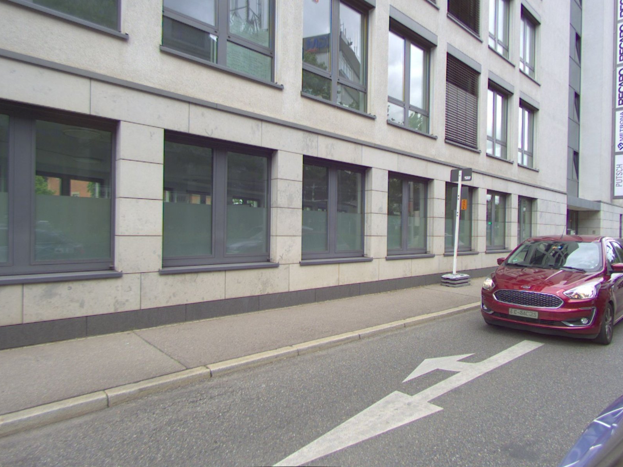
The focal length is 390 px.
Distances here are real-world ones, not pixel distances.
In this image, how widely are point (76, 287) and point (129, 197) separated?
1.29 m

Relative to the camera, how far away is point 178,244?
5872 mm

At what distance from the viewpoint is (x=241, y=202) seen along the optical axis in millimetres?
6701

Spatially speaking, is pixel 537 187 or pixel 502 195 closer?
pixel 502 195

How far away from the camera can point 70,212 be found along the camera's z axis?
4.90 metres

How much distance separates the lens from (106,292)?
499 centimetres

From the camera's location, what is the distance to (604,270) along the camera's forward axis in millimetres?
5776

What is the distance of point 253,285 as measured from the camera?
659 centimetres

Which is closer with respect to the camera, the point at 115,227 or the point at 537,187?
the point at 115,227

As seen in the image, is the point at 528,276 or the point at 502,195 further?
the point at 502,195

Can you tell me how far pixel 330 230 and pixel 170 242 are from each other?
345 centimetres

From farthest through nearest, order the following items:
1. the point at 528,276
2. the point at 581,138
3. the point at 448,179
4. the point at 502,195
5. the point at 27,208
the point at 581,138
the point at 502,195
the point at 448,179
the point at 528,276
the point at 27,208

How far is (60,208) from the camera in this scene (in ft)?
15.9

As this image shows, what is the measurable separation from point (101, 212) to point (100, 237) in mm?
328

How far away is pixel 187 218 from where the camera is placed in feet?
19.7

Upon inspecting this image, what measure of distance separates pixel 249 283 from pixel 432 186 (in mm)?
6346

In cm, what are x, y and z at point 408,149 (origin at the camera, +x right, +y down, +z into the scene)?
(239, -200, 962)

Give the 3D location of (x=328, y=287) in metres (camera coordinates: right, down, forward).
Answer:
(0.34, 1.03, 7.81)

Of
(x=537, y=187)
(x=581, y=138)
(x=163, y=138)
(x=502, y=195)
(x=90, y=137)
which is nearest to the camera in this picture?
(x=163, y=138)

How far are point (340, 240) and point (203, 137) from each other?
3.68m

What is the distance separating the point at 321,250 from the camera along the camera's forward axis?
7970mm

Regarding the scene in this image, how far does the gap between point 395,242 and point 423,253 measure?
0.99m

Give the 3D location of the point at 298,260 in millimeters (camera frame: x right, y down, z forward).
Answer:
(-255, 487, 7268)
